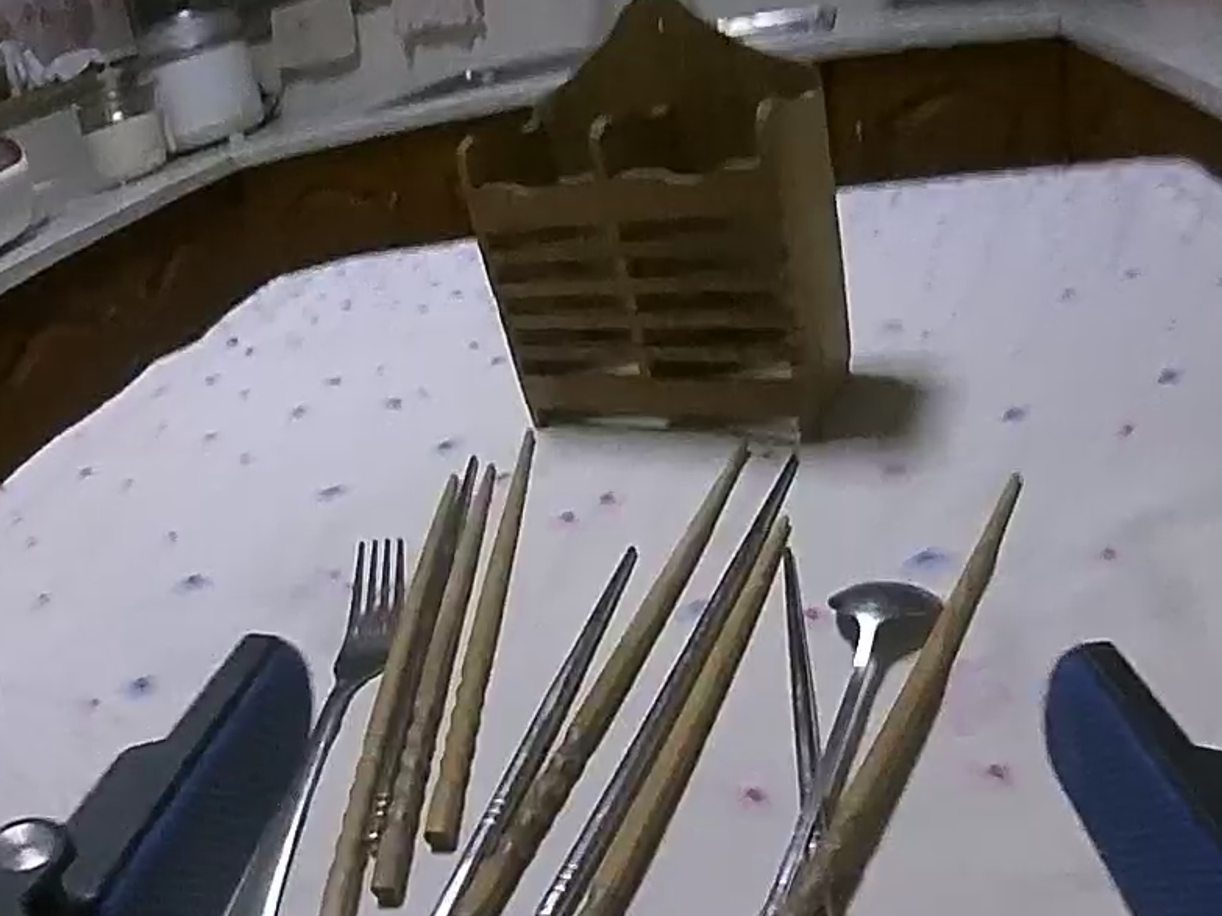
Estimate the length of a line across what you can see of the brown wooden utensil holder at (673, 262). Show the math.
True size ≈ 19.2 cm
Opposite edges: (627, 4), (673, 429)
Size in pixels = √((673 − 627)² + (429 − 4)²) = 427 px
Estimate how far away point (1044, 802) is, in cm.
20.3
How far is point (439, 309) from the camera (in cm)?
64.1
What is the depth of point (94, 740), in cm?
27.7
